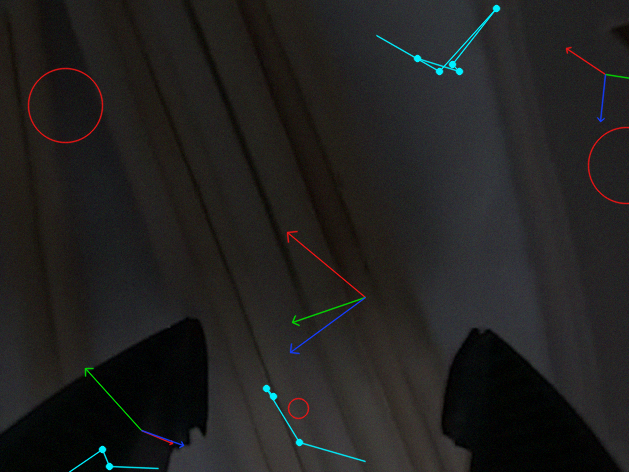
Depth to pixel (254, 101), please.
approx. 14.0 centimetres
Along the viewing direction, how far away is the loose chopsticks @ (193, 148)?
approx. 14.0 centimetres
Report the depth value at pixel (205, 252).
approx. 14.2 centimetres
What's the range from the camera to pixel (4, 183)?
approx. 13.6 centimetres
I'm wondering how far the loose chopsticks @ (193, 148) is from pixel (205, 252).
approx. 1.9 centimetres
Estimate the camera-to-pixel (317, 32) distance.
approx. 14.5 centimetres
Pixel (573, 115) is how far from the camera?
approx. 14.5 centimetres
